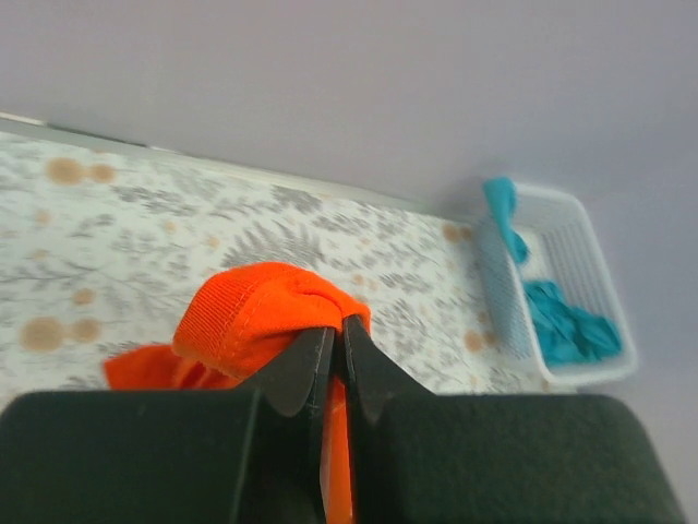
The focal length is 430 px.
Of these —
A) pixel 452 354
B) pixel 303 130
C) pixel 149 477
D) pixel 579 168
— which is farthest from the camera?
pixel 579 168

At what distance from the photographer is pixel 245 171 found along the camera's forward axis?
640 mm

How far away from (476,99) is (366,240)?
10.30 inches

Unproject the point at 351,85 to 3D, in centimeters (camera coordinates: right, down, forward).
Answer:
(1.4, -22.4, 53.0)

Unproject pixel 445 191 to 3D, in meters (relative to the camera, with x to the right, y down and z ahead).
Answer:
(0.190, -0.135, 0.774)

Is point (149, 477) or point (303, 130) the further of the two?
point (303, 130)

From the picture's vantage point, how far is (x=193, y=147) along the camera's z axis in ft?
2.00

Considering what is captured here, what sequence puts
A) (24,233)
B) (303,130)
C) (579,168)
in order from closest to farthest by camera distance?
1. (24,233)
2. (303,130)
3. (579,168)

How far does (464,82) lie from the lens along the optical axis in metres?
0.54

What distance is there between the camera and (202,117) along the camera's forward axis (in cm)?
55.7

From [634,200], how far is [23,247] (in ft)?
3.13

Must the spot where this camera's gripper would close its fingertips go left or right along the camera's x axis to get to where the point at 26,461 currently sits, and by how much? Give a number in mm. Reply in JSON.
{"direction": "left", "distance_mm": 21}

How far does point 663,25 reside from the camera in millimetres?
483

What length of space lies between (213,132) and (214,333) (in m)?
0.52

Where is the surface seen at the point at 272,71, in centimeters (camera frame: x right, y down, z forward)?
(-8.0, -22.8, 49.9)

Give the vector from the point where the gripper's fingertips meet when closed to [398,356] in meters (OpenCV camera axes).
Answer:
(0.089, 0.118, 0.497)

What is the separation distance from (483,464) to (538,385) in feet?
2.73

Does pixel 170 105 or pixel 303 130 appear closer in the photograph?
pixel 170 105

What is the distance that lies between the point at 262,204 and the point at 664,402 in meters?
0.74

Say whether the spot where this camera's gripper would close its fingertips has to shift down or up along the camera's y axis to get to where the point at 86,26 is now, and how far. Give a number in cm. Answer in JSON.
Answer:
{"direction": "up", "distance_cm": 26.1}

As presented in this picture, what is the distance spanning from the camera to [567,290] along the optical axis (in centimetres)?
84.4

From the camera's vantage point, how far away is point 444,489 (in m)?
0.03

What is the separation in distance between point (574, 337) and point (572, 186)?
28.4 centimetres

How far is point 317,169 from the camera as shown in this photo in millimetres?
682

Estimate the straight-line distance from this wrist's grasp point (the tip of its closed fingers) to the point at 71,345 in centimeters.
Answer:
42.9

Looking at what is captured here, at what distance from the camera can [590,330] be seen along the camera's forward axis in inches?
30.76
